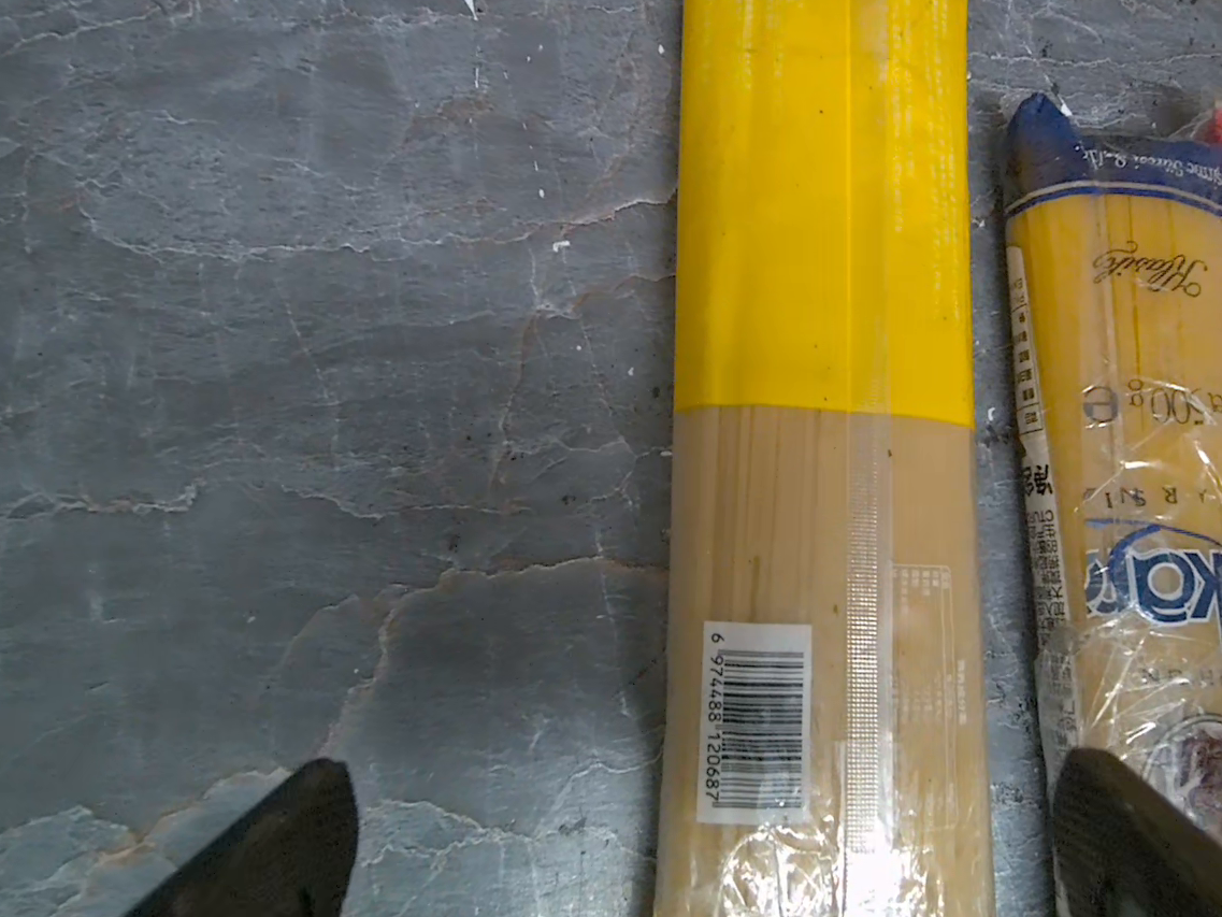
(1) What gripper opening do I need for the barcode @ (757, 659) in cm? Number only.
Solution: 2.3
